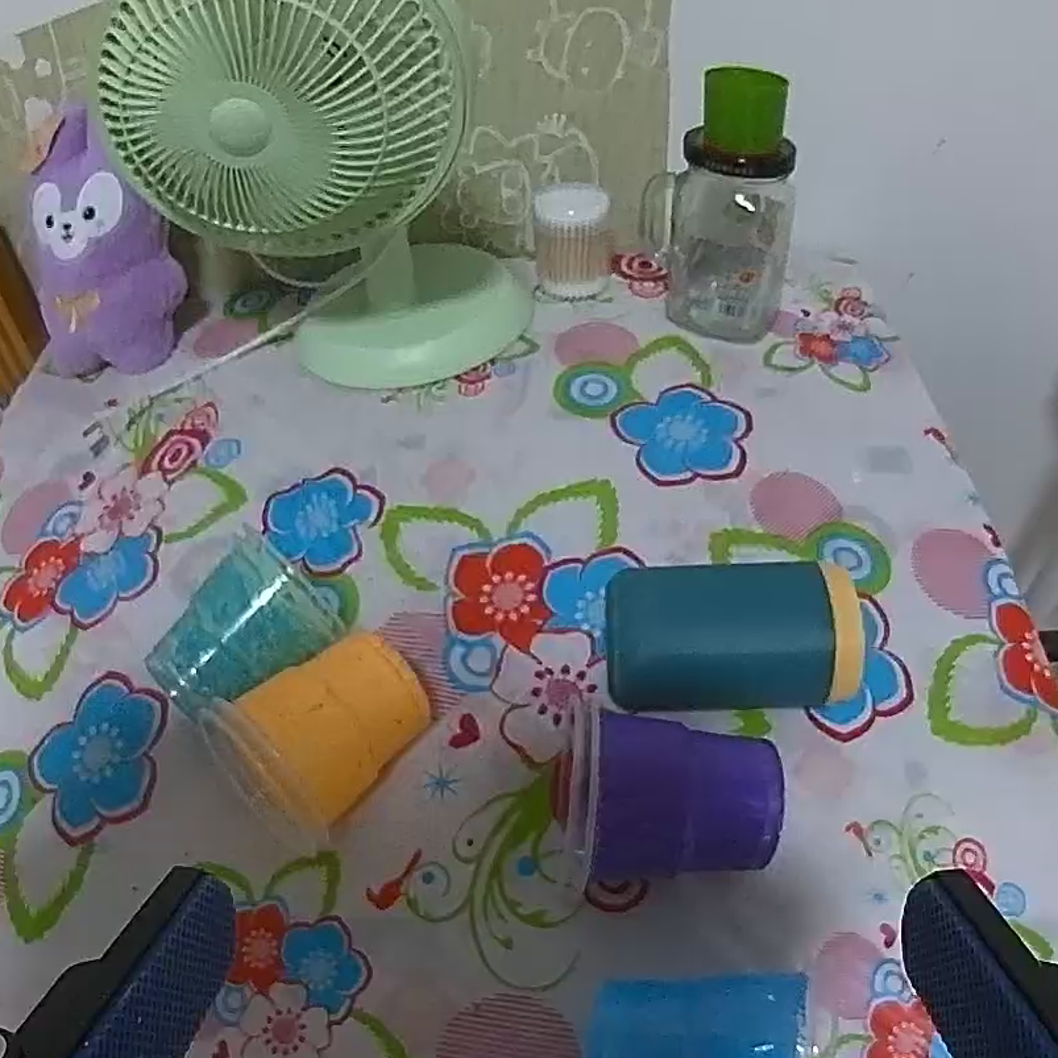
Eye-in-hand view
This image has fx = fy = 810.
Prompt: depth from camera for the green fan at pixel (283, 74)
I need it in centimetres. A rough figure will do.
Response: 29 cm

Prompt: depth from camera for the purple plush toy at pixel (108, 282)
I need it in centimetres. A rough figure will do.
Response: 49 cm

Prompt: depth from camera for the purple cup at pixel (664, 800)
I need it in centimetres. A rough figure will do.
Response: 28 cm

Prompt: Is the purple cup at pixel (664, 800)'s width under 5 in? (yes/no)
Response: yes

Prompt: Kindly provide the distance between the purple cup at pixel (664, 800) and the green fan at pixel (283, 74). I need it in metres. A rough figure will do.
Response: 0.36 m

